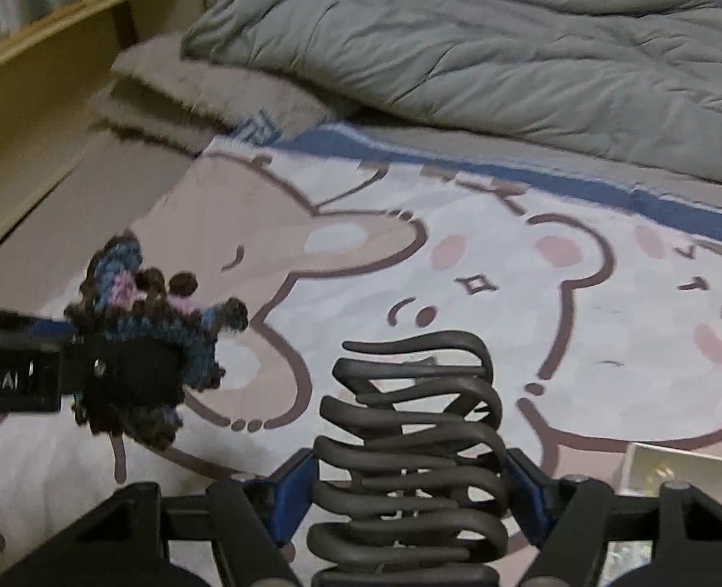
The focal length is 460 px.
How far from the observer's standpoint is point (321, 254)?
460mm

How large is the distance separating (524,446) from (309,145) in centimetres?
45.6

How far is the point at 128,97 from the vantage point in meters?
0.745

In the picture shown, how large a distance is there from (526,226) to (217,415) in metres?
0.333

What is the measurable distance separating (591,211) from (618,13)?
0.599 meters

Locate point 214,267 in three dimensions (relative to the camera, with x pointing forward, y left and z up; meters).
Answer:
(0.476, 0.156, 0.030)

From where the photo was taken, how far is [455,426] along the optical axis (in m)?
0.121

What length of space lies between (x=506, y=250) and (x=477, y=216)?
2.16 inches

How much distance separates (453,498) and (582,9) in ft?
3.070

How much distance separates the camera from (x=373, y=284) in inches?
16.38

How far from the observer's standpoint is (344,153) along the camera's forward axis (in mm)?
568

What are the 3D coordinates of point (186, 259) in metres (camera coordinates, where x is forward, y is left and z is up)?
(0.491, 0.195, 0.041)

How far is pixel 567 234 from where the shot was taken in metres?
0.423

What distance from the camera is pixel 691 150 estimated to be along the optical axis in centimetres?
50.8

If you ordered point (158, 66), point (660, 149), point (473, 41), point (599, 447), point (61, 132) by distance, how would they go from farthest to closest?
point (61, 132) > point (158, 66) > point (473, 41) > point (660, 149) > point (599, 447)

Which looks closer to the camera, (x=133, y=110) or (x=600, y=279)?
(x=600, y=279)

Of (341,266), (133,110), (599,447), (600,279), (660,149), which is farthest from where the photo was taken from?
(133,110)

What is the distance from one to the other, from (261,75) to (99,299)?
24.30 inches

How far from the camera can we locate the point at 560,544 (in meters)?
0.062

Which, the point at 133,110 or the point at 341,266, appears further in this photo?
the point at 133,110

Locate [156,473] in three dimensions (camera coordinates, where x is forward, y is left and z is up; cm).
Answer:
(30.6, 15.8, -13.0)

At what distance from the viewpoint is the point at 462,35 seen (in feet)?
2.053
